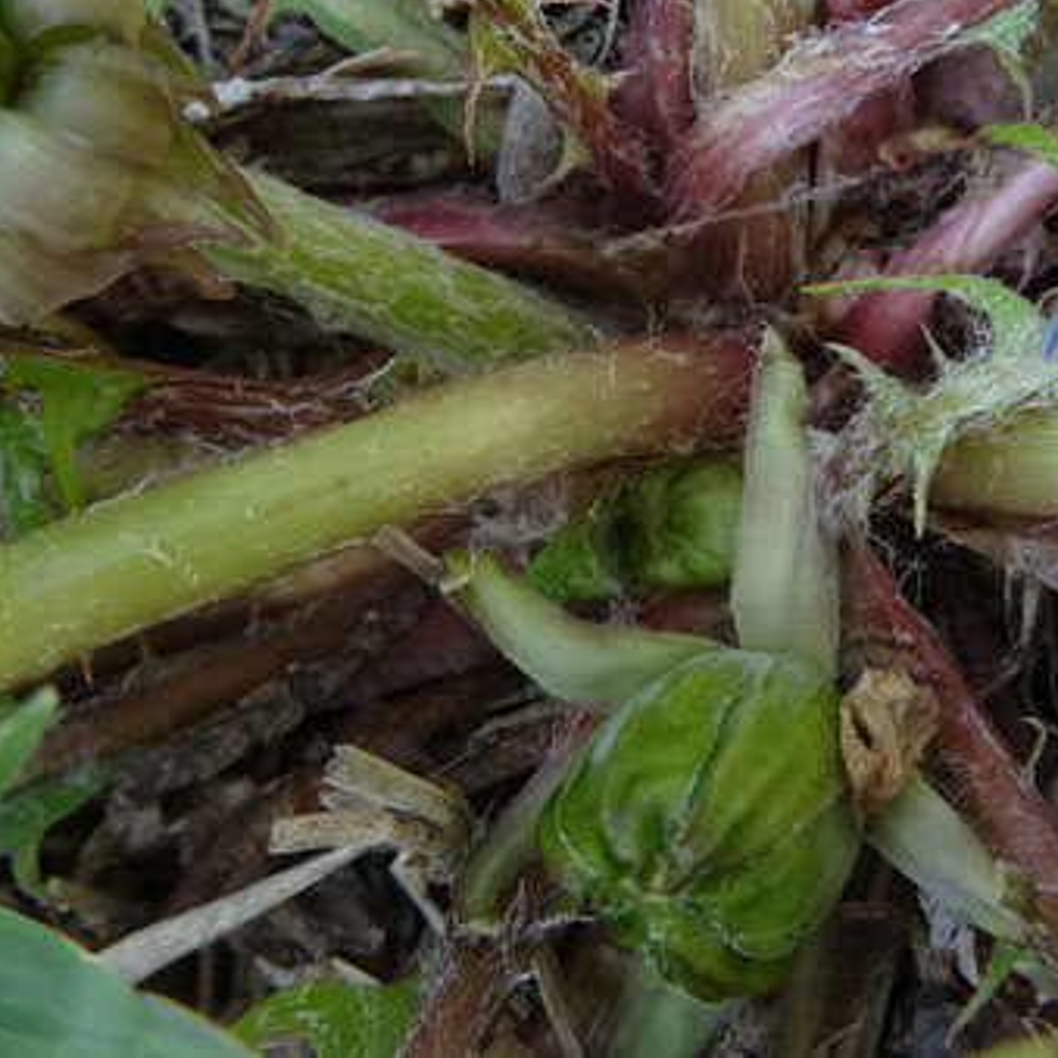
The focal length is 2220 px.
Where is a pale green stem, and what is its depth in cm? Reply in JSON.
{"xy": [391, 285], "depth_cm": 7.9}
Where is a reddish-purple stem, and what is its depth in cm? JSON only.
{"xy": [919, 32], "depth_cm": 8.1}
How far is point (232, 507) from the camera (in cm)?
7.2
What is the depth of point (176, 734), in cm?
8.6
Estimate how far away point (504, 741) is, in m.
0.088
